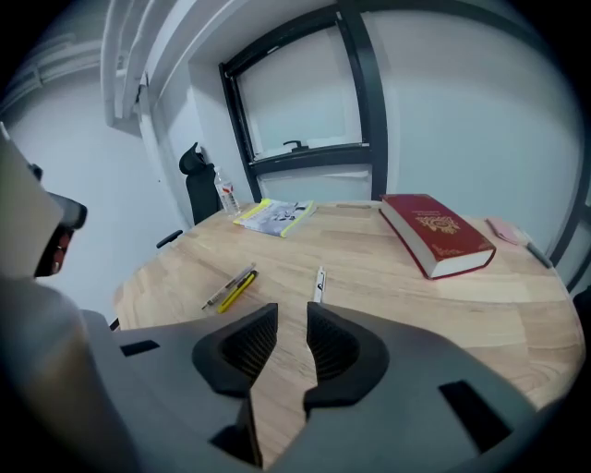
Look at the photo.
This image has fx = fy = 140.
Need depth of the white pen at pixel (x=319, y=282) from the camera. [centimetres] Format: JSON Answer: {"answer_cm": 22.9}
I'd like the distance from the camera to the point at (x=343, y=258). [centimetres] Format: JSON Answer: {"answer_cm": 26.8}
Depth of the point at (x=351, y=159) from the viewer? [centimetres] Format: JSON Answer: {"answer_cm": 67.6}
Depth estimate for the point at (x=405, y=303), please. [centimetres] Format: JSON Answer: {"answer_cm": 15.8}
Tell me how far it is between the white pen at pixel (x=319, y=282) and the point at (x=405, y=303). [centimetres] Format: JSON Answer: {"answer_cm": 14.1}
